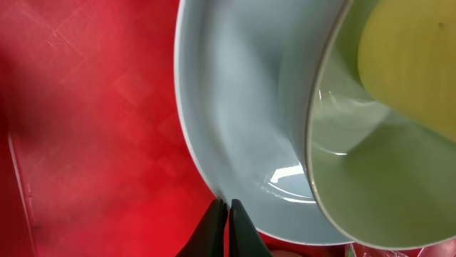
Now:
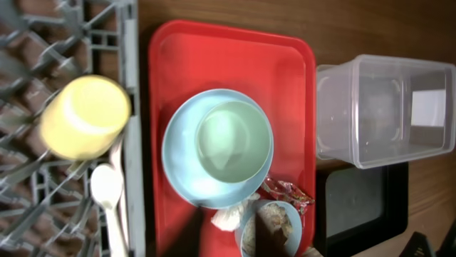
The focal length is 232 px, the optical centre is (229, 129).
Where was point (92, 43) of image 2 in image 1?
out of view
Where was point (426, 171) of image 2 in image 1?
out of view
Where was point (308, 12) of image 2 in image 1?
out of view
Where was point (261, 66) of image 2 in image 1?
out of view
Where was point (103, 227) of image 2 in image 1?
out of view
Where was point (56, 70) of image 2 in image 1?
out of view
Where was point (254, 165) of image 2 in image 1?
out of view
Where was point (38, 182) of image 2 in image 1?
out of view
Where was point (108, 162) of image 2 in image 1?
out of view
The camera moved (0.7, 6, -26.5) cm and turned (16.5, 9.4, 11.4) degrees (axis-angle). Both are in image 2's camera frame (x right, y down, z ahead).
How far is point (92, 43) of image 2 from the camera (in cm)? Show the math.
In image 1: out of view, so can't triangulate
Depth by eye ≈ 28.1 cm
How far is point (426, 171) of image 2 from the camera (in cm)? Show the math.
In image 1: out of view, so can't triangulate
Depth by eye ≈ 64.9 cm
